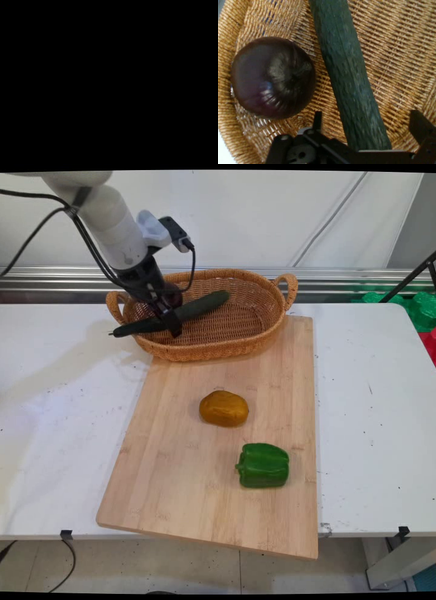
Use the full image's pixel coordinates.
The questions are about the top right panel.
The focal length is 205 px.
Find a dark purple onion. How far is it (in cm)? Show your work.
Pixel: (272, 77)
Opposite edges: (231, 81), (315, 74)
Apparent span = sqrt((315 - 231)^2 + (81 - 74)^2) = 84 px
True span ≈ 7.6 cm
Distance = focal length * true span / apparent span = 205 * 7.6 / 84 = 18.5 cm
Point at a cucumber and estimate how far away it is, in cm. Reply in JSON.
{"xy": [350, 78], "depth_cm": 18.2}
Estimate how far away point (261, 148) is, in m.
0.20
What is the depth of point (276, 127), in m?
0.23
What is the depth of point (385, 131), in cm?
17.9
